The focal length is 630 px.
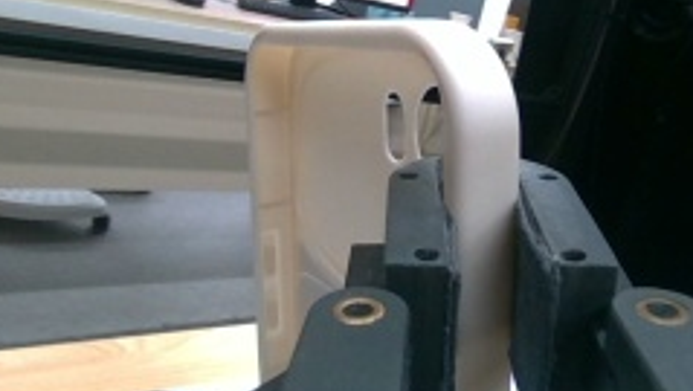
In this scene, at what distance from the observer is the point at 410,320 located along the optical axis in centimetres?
7.3

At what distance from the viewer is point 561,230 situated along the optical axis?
0.08 meters

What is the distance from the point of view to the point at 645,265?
1.55m

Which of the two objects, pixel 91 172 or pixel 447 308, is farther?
pixel 91 172

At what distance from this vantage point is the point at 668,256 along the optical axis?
1.48 meters

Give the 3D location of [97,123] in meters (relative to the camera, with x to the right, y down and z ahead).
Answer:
(-0.529, -0.157, 1.404)

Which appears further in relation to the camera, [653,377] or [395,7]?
[395,7]

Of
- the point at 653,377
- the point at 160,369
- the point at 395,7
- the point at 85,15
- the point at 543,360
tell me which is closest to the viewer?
the point at 653,377

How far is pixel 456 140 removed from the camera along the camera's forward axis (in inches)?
3.62

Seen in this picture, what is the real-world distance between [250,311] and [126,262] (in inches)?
15.51

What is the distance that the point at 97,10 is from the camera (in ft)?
4.20

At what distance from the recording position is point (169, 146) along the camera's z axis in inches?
59.01

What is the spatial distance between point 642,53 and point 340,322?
161.1 centimetres

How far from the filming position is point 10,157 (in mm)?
1367

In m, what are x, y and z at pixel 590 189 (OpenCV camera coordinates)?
(0.637, -0.015, 1.584)

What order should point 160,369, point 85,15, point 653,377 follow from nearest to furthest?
point 653,377 < point 160,369 < point 85,15

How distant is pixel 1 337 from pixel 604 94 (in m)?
1.49

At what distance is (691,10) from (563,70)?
322 millimetres

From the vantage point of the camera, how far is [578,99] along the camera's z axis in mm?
1466

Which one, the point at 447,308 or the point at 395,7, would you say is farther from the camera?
the point at 395,7

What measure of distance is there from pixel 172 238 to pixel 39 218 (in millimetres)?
363

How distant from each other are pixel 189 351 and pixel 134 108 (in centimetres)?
101.5

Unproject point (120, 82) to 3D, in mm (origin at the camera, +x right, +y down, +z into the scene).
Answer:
(-475, -242, 1382)
